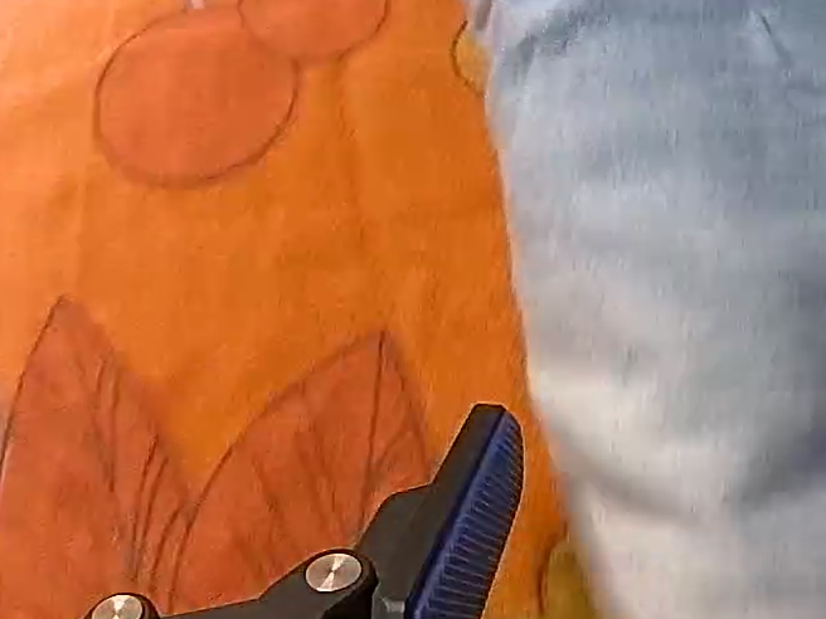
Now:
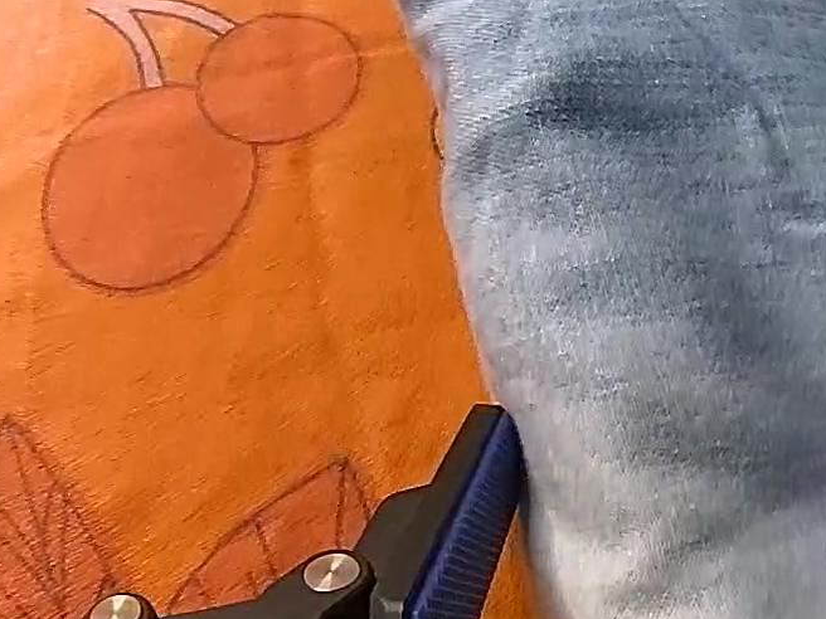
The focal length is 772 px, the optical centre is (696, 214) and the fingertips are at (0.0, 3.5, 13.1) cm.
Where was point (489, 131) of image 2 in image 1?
[534, 31]
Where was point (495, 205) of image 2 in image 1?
[535, 93]
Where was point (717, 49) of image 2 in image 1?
out of view
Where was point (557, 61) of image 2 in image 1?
out of view
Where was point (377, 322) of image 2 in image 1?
[408, 216]
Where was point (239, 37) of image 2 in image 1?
out of view
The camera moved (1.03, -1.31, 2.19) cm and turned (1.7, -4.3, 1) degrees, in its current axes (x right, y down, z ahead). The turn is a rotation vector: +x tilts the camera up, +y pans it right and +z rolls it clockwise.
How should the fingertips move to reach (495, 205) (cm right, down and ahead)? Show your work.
Same point in image 1: (535, 93)
Lens distortion: small
With the camera's turn undone = (535, 93) rotated by (-1.7, 4.3, -1) degrees = (593, 120)
Parallax in x = 593 - 495 = 98 px
Pixels from centre = 593 - 696 = -103 px
Depth = (focal length * move right - pixels from centre * move ahead) / parallax = (772 * 1.03 - (-103) * 2.19) / 98 = (795.16 - (-225.57)) / 98 = 1020.73 / 98 = 10.4 cm
Right of the camera = (x - centre x) * depth / focal length = (495 - 696) * 10.4 / 772 = -2.7 cm
Down from the camera = (y - centre y) * depth / focal length = (205 - 214) * 10.4 / 772 = -0.1 cm
From the fingertips = (right, down, depth) - fingertips = (-2.7, -0.1, 10.4) - (0.0, 3.5, 13.1) = (-2.7, -3.6, -2.7) cm
Between the fingers? no
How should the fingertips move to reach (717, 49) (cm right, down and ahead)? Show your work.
Same point in image 1: out of view, so can't triangulate
Depth by eye ≈ 12.7 cm
Right of the camera = (x - centre x) * depth / focal length = (717 - 696) * 12.7 / 772 = 0.3 cm
Down from the camera = (y - centre y) * depth / focal length = (49 - 214) * 12.7 / 772 = -2.7 cm
From the fingertips = (right, down, depth) - fingertips = (0.3, -2.7, 12.7) - (0.0, 3.5, 13.1) = (0.3, -6.2, -0.4) cm
Between the fingers? no
